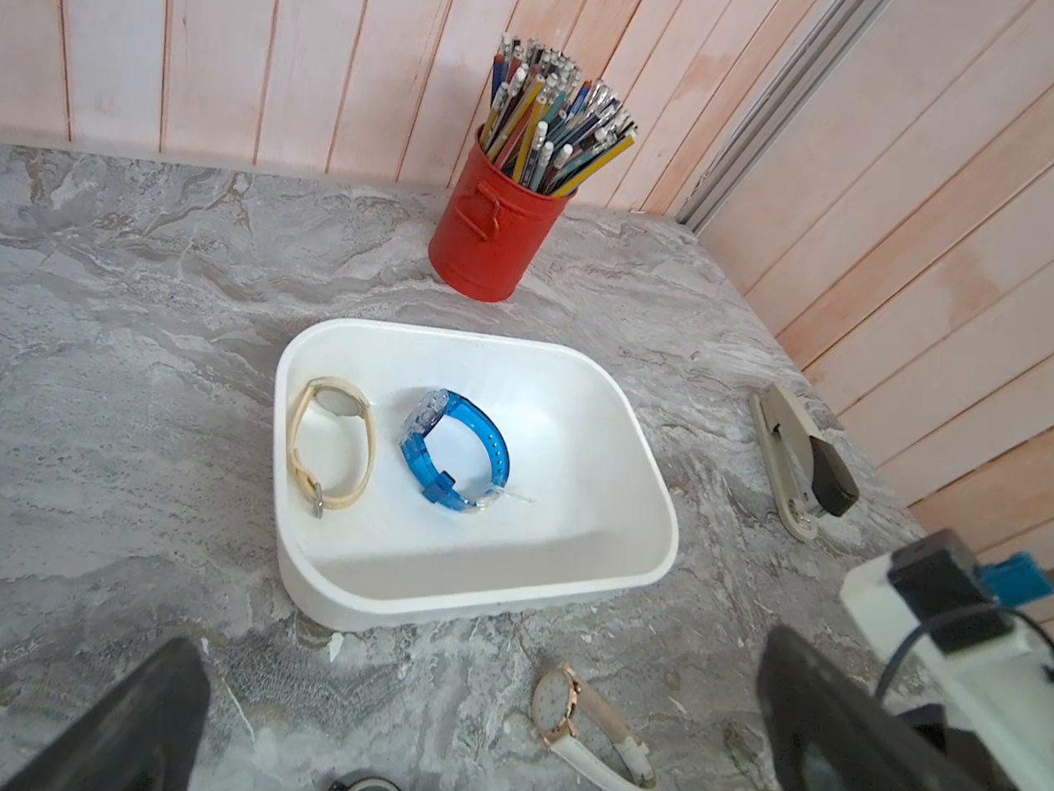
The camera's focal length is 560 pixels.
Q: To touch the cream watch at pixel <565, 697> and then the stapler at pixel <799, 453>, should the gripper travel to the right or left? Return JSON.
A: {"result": "right"}
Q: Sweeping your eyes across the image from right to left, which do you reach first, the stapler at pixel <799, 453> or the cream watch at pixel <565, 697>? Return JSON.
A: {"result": "the stapler"}
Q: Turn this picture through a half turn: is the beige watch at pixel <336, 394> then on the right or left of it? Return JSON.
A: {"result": "right"}
